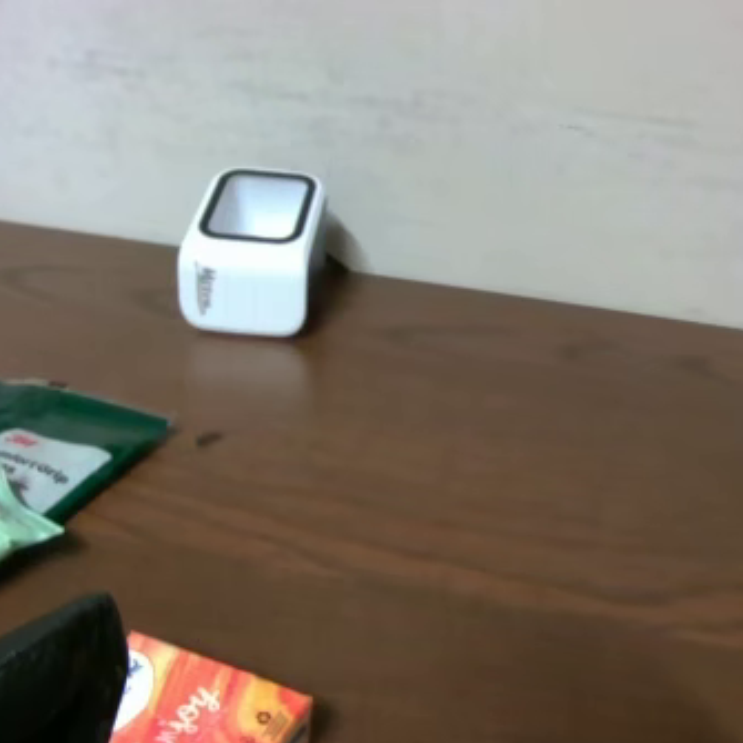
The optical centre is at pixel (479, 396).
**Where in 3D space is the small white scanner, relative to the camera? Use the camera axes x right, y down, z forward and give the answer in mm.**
(-153, -100, 483)

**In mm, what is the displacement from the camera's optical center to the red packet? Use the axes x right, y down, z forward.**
(-83, 102, 222)

